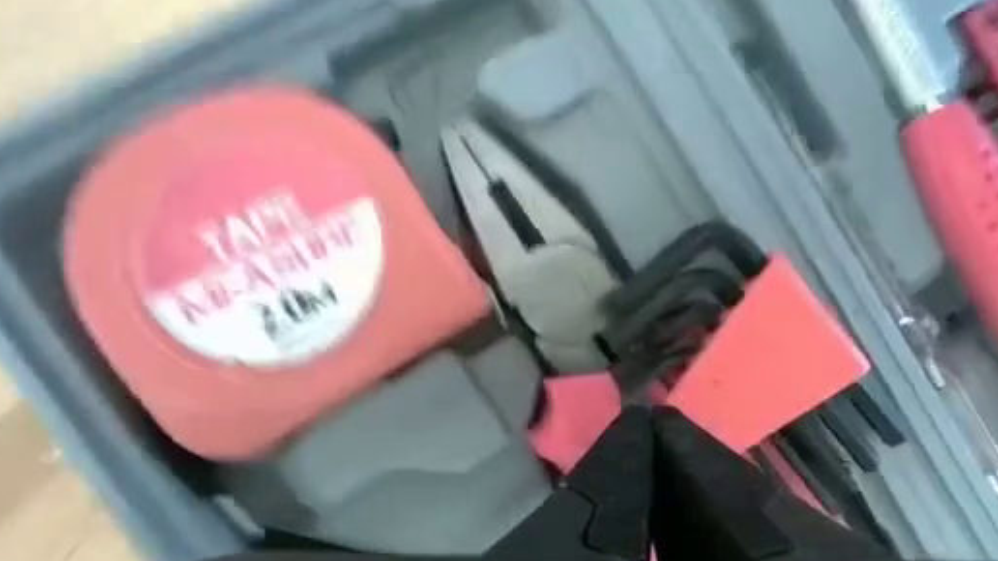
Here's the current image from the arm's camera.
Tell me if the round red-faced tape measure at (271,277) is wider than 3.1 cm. Yes.
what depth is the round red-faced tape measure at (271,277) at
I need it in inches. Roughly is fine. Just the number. 4
